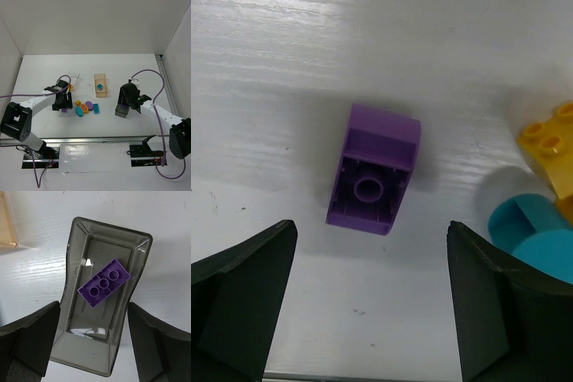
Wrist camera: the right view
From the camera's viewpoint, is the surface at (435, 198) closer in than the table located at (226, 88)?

No

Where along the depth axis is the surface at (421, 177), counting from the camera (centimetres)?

16.1 centimetres

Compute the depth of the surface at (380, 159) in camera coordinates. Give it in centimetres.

13.0 centimetres

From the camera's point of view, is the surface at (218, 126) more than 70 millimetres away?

Yes

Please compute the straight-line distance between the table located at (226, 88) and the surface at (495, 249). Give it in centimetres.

12.9 centimetres

